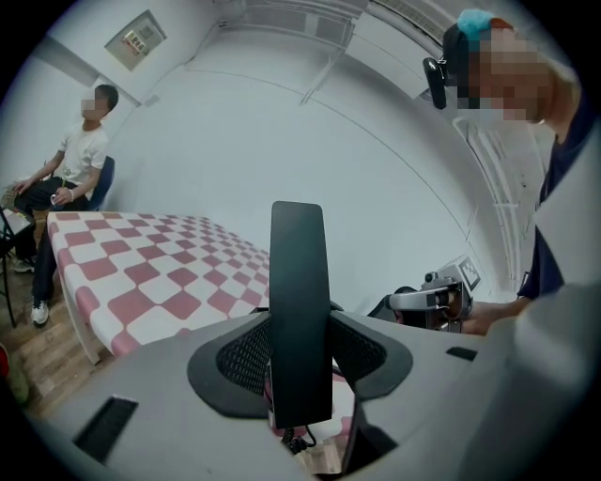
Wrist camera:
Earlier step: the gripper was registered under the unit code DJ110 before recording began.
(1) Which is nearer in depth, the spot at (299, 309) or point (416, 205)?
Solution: The spot at (299, 309)
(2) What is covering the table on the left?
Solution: A red and white checkered cloth.
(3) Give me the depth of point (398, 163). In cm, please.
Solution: 105.9 centimeters
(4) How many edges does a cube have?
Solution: A cube has twelve edges.
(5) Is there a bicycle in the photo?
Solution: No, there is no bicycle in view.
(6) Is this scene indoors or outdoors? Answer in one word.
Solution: Indoors
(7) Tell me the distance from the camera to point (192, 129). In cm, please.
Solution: 89.8 centimeters
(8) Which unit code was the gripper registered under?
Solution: The gripper was registered under unit code DJ110.
